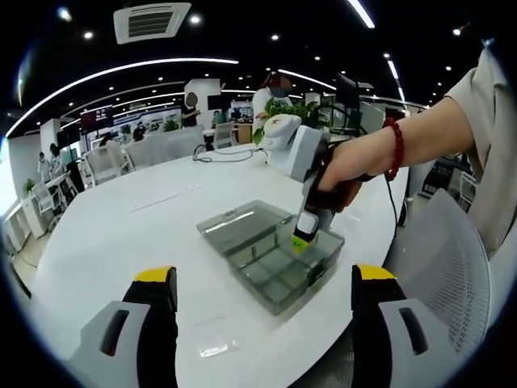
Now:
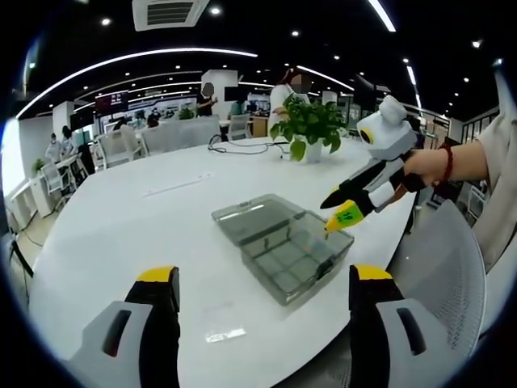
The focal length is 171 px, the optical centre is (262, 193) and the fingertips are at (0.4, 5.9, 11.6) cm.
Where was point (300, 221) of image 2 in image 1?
[287, 226]
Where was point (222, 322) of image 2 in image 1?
[215, 336]
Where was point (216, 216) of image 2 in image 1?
[201, 228]
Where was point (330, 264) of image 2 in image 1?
[322, 268]
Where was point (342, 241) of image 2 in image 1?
[332, 243]
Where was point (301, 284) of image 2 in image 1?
[292, 292]
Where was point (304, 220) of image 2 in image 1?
[291, 224]
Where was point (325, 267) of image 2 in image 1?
[317, 272]
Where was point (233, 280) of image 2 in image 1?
[223, 292]
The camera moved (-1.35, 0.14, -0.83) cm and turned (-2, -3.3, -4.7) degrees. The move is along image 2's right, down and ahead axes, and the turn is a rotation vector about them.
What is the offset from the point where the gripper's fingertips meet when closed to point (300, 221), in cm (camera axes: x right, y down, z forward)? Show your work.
Match in image 1: (287, 226)
Lens distortion: small
With the camera's turn undone = (287, 226) rotated by (2, 3.3, 4.7) degrees = (294, 222)
Parallax in x = 294 - 300 = -6 px, too small to triangulate
Depth ≈ 33.0 cm
Right of the camera ≈ 7.6 cm
Down from the camera ≈ 5.7 cm
Offset = (right, down, depth) - fingertips = (7.6, 5.7, 33.0) - (0.4, 5.9, 11.6) = (7.2, -0.2, 21.4) cm
Is that point where the fingertips would close? no
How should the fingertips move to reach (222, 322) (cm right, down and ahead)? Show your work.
Match in image 1: (215, 336)
Lens distortion: too large to triangulate
Depth ≈ 17.0 cm
Right of the camera ≈ -5.3 cm
Down from the camera ≈ 16.8 cm
Offset = (right, down, depth) - fingertips = (-5.3, 16.8, 17.0) - (0.4, 5.9, 11.6) = (-5.7, 10.9, 5.4) cm
Is that point where the fingertips would close? no
